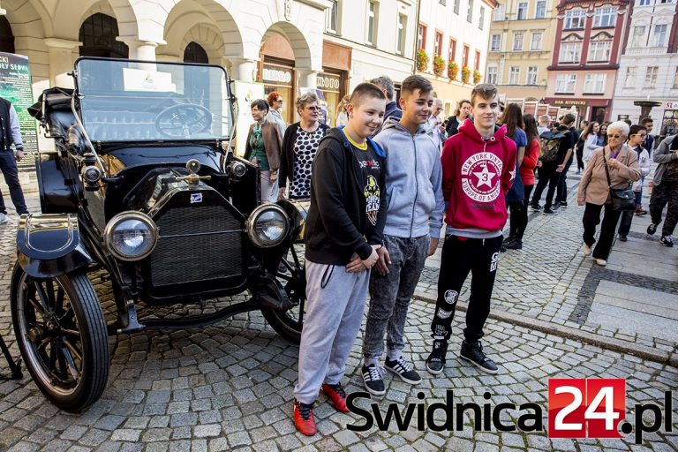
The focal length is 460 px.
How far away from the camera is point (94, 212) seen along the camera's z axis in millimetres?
3613

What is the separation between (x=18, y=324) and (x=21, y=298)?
171mm

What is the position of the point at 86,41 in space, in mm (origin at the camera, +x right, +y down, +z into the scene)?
(-6400, -4680, 11688)

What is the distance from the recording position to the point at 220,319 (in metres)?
3.11

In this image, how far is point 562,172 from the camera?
9.45 meters

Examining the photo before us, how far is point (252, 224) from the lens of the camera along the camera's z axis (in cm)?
306

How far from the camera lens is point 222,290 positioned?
3158mm

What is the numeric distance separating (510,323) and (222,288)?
106 inches

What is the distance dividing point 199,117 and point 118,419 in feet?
8.39

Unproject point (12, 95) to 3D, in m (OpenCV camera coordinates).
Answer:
(-6.35, -2.53, 8.99)

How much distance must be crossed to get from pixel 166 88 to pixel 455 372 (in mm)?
3349

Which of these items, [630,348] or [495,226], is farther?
[630,348]

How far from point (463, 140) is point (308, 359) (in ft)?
5.93

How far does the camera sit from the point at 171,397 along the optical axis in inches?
115

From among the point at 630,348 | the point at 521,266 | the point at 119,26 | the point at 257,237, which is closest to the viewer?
the point at 257,237

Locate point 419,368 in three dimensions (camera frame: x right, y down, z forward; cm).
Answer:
(60, 106, 344)

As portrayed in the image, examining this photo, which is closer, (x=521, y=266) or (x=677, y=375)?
(x=677, y=375)

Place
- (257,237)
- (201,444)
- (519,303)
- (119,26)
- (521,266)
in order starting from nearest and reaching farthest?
1. (201,444)
2. (257,237)
3. (519,303)
4. (521,266)
5. (119,26)

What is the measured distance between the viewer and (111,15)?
11898 millimetres

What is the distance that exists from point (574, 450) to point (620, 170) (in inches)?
165

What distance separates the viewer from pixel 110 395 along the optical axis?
9.59ft

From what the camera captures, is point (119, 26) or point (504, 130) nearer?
point (504, 130)

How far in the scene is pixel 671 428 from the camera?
2895 mm
